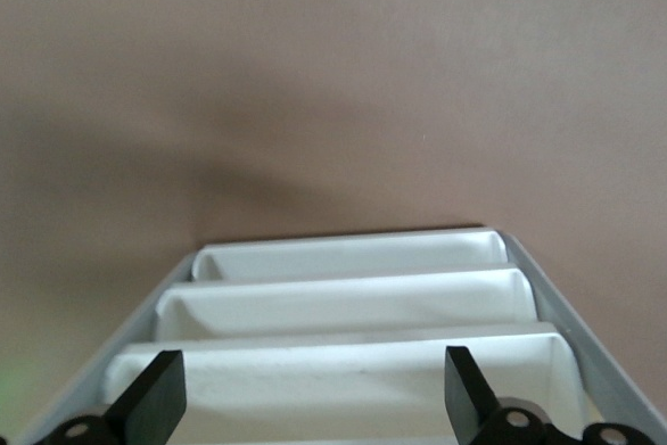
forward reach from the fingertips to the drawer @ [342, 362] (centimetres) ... 7.6
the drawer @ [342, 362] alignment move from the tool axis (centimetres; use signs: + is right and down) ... 0.9, 4.0
